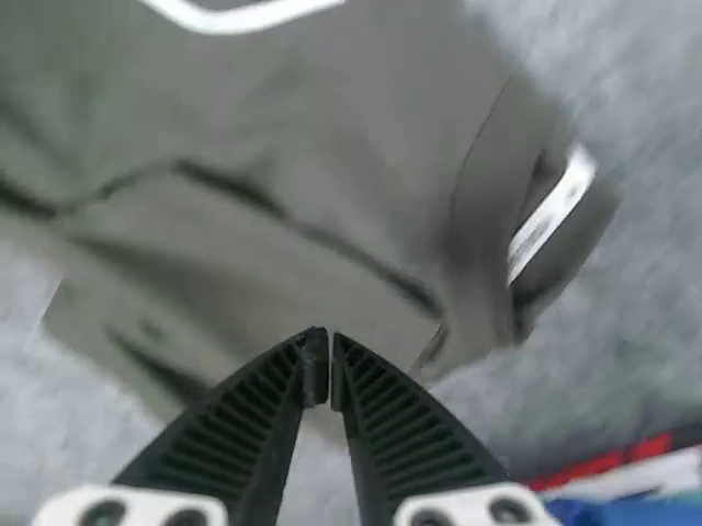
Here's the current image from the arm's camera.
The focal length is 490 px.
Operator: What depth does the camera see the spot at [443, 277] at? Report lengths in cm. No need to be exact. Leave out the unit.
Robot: 19
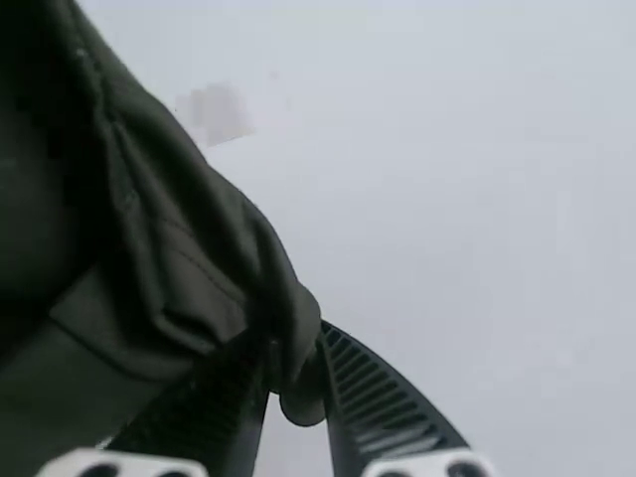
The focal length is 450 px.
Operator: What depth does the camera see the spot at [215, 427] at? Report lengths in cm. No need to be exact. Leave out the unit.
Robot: 9
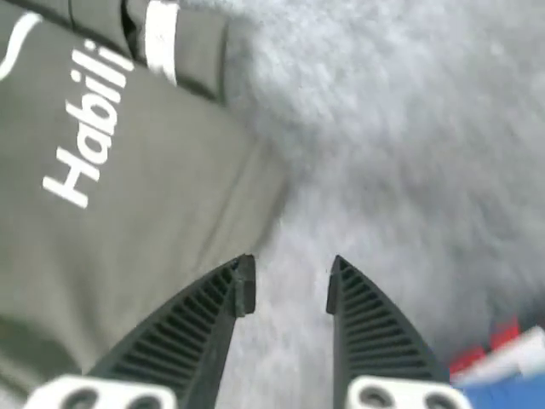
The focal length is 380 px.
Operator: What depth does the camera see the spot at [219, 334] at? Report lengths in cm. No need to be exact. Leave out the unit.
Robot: 10
